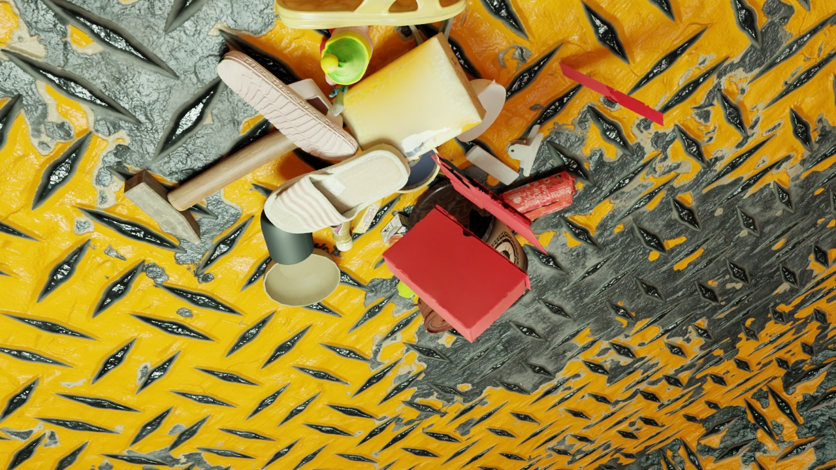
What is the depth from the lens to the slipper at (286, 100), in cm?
92.0
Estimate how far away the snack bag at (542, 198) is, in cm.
121.7
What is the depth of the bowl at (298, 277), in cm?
120.3
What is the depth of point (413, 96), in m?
0.889
